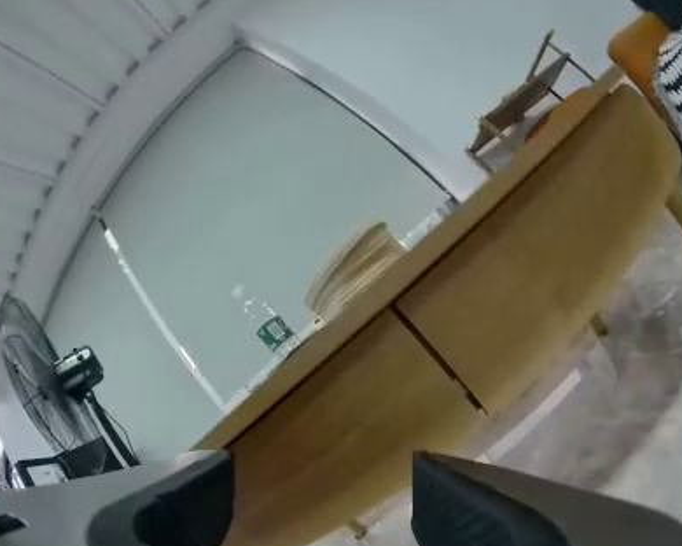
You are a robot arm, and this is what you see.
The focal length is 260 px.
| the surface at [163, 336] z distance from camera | 160.5 centimeters. |
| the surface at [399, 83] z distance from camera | 139.7 centimeters. |
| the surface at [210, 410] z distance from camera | 148.8 centimeters. |
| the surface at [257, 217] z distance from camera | 163.4 centimeters. |
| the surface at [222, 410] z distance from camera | 147.7 centimeters. |
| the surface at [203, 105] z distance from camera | 185.3 centimeters. |
